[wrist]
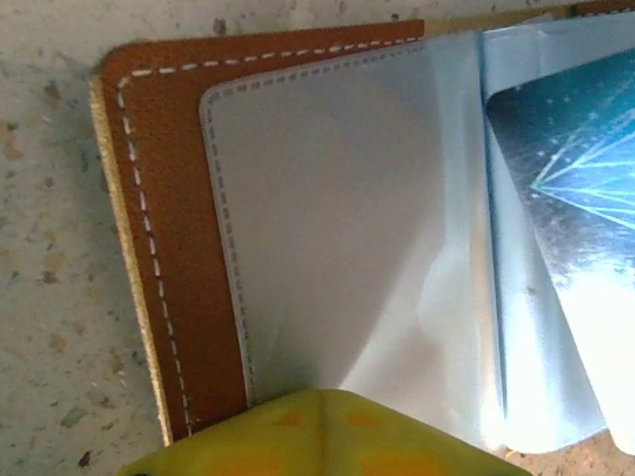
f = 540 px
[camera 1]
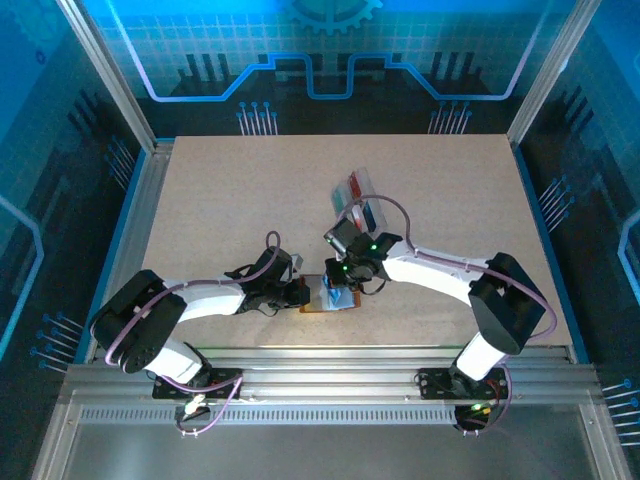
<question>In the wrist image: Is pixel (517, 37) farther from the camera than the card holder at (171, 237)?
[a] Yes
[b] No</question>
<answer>a</answer>
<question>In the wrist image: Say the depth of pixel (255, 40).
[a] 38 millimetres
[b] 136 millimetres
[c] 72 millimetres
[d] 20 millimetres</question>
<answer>c</answer>
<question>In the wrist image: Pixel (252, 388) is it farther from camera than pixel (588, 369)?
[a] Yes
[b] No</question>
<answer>b</answer>
